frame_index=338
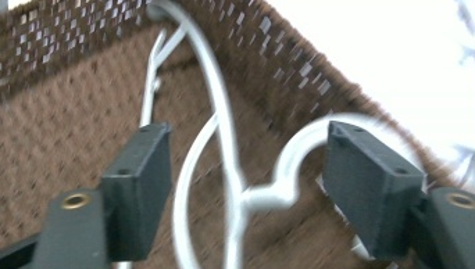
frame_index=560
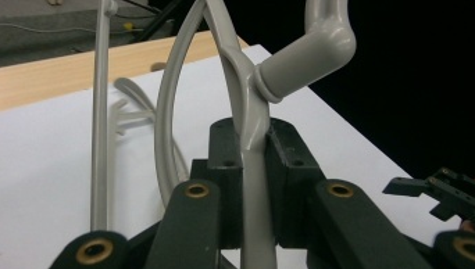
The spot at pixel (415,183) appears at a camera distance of 33 cm.
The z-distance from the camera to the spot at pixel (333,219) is 6 cm.
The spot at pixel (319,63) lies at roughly 9 cm from the camera.
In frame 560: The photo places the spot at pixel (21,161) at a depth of 32 cm.
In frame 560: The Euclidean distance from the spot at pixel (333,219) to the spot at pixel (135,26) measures 183 cm.
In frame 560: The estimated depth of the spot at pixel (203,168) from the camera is 9 cm.
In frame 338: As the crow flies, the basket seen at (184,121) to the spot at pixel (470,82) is 27 cm.
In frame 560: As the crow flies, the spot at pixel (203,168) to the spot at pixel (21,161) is 32 cm.
